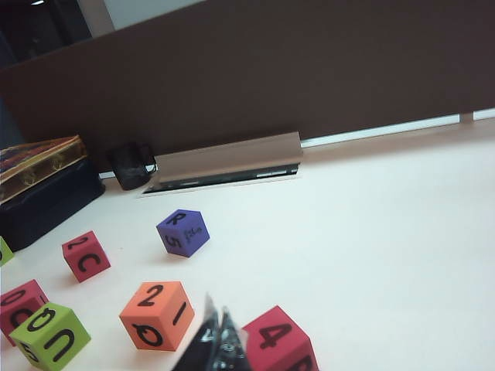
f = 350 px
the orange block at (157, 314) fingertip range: 29.2 cm
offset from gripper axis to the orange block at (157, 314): left: 9.1 cm and down: 21.8 cm
